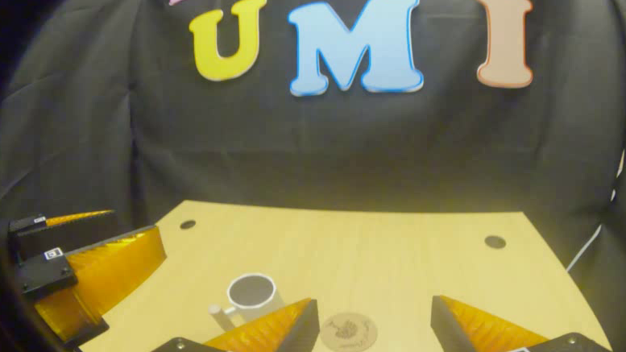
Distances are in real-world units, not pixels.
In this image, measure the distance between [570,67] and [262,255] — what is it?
107.9cm

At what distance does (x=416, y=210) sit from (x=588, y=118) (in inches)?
25.34

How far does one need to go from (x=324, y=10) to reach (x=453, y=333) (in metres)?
0.829

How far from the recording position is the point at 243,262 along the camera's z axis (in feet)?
2.153

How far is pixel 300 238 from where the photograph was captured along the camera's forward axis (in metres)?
0.732

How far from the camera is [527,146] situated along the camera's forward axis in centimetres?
53.0

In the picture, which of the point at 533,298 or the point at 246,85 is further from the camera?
the point at 246,85

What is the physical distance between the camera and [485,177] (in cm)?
60.7

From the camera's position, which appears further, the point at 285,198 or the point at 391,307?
the point at 285,198

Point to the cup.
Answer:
(251, 292)

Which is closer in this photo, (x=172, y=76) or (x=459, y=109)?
(x=459, y=109)

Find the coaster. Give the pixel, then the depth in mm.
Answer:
(349,333), 410 mm

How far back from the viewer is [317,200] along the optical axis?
819 mm

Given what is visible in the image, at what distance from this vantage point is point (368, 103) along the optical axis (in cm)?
66.1

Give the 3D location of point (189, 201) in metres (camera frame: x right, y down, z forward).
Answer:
(-0.533, 0.114, 1.014)

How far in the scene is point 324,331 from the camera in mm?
424

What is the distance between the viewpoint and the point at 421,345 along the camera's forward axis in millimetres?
347

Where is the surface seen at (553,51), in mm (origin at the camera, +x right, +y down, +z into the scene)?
(630, -423, 402)

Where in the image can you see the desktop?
(375, 251)

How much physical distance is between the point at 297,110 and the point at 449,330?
0.726 meters
